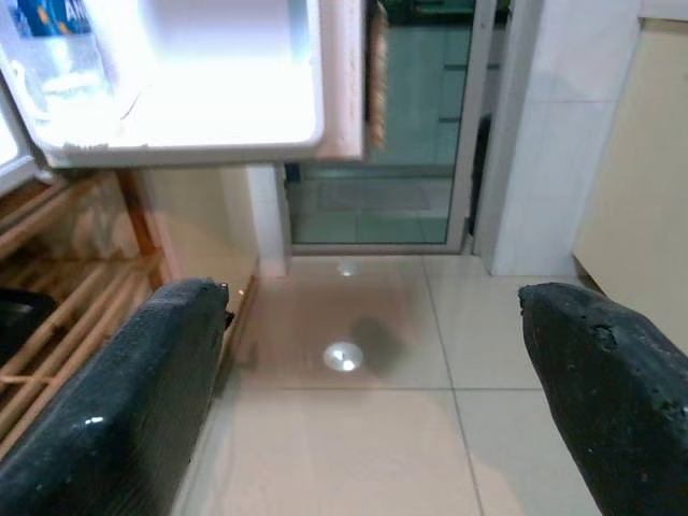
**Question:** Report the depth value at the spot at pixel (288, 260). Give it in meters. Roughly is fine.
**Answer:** about 1.37 m

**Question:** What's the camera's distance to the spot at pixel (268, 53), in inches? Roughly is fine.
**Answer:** about 18 in

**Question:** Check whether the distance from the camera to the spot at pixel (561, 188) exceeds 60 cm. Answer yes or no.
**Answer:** yes

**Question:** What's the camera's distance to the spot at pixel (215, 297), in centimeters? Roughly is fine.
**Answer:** about 9 cm

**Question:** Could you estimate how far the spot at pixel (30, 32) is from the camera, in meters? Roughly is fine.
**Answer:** about 0.43 m

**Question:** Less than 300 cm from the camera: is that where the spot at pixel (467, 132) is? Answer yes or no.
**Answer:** yes

